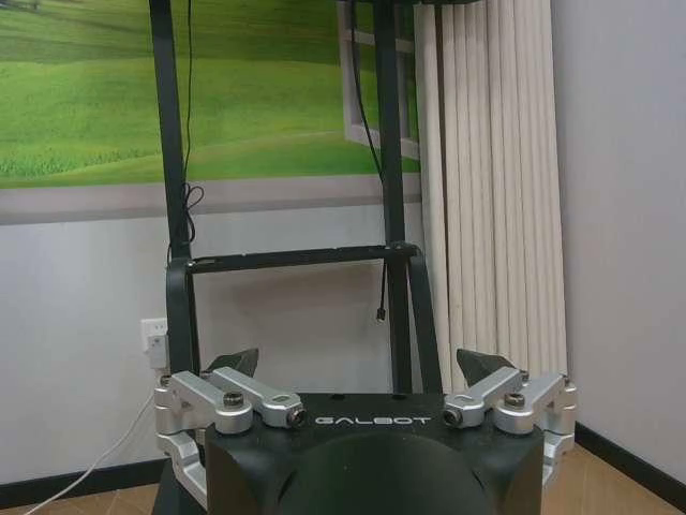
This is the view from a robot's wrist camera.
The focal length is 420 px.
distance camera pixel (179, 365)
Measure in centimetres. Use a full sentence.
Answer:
Judging by eye, pixel (179, 365) is 81.5 cm from the camera.
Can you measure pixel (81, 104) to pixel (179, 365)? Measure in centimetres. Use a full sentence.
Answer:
A straight line from pixel (81, 104) to pixel (179, 365) would be 67.8 cm long.
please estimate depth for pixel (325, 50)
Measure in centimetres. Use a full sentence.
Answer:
Looking through the camera, pixel (325, 50) is about 110.3 cm away.
